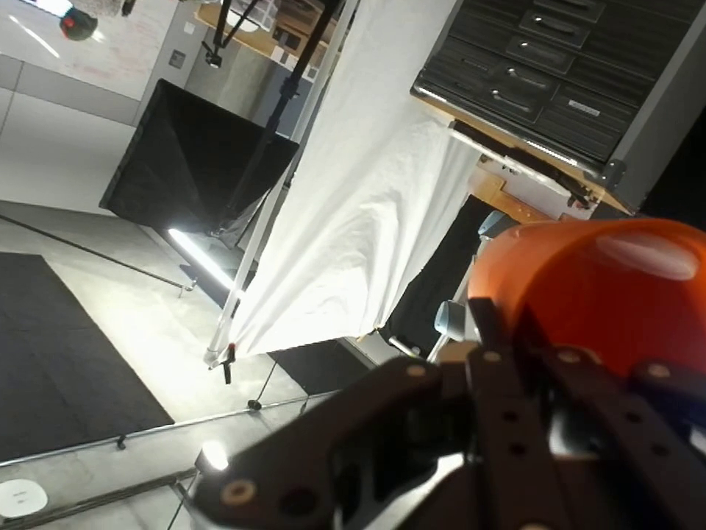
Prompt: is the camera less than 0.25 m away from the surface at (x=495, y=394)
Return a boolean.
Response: true

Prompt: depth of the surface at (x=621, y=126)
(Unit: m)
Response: about 1.23 m

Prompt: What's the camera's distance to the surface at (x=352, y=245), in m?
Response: about 2.05 m

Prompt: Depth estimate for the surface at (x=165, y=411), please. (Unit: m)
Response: about 3.53 m

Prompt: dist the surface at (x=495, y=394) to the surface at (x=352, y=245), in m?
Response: about 1.95 m

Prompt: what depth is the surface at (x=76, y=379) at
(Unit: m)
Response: about 3.42 m

